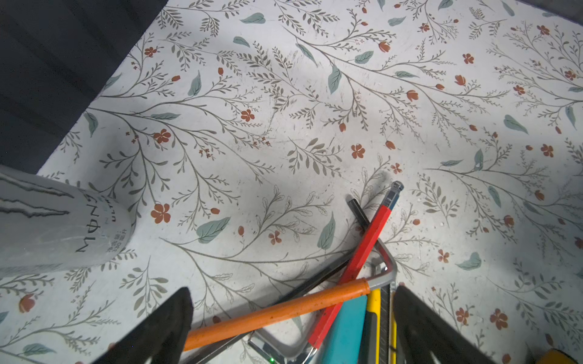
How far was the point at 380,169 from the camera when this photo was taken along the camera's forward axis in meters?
0.22

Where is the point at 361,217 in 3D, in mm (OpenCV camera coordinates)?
(68, 33, 201)

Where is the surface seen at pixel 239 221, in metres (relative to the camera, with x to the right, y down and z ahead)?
(-0.050, 0.036, 0.198)

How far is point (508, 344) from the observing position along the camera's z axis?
0.614 ft

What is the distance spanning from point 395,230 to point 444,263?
0.182 ft

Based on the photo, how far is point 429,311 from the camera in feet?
0.25

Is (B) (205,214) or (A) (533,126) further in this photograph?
(A) (533,126)

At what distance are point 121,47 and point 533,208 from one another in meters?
0.54

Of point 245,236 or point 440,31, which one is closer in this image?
point 245,236

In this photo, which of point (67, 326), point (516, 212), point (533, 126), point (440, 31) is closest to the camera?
point (67, 326)

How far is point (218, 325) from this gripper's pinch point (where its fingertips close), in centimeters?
10.7

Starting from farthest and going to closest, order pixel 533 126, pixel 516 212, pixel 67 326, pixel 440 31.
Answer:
1. pixel 440 31
2. pixel 533 126
3. pixel 516 212
4. pixel 67 326

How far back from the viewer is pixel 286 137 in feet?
0.74

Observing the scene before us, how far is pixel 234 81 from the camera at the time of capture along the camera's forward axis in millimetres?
240

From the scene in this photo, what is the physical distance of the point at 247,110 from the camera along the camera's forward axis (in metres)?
0.23

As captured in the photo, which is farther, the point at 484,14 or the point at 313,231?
the point at 484,14

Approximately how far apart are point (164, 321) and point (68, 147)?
23.4cm

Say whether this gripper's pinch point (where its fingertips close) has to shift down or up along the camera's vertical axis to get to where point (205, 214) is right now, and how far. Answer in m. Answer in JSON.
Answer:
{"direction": "up", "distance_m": 0.022}

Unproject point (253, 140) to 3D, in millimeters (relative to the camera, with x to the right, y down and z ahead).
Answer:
(-42, -42, 222)

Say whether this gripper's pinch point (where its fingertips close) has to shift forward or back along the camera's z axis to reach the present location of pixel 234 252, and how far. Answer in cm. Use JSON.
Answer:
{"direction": "forward", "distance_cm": 9.6}

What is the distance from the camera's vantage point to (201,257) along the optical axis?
0.614ft

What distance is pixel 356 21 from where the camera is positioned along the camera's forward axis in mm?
280

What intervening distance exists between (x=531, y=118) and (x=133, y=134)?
0.47 metres

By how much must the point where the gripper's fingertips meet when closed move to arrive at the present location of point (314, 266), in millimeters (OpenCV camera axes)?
(22, 23, 99)

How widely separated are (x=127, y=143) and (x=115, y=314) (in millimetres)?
147

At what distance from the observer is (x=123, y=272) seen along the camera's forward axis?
0.18 meters

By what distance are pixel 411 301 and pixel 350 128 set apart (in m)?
0.18
